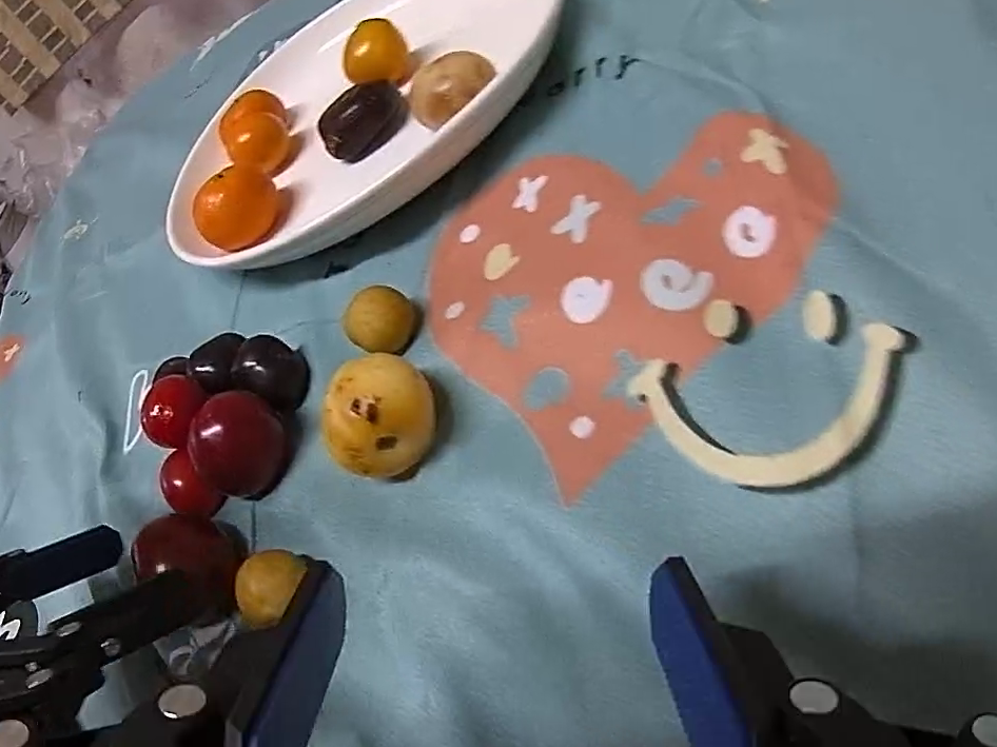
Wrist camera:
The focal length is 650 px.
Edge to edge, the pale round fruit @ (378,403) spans 3.5 cm.
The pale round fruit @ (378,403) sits 19.0 cm from the camera.
